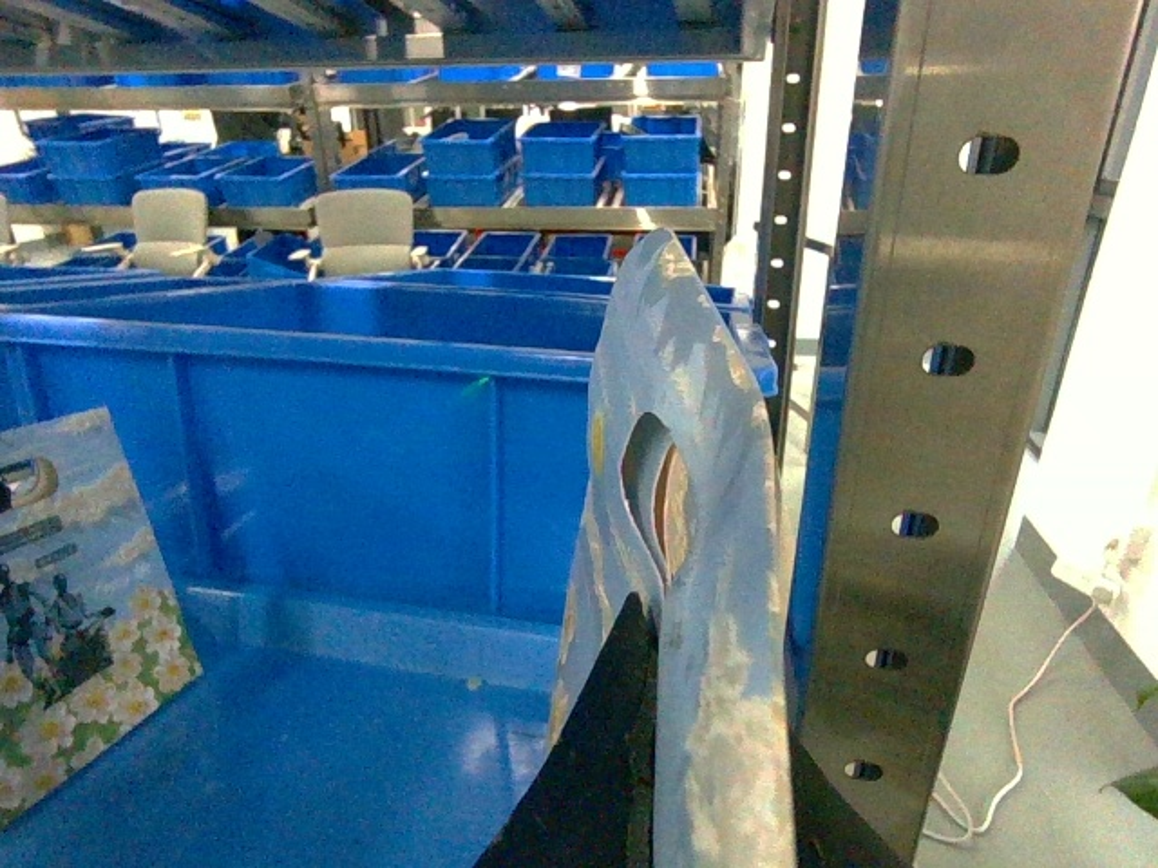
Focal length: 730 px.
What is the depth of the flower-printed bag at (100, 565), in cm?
35.4
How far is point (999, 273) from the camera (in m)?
0.18
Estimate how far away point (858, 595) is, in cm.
22.7
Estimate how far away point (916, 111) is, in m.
0.17
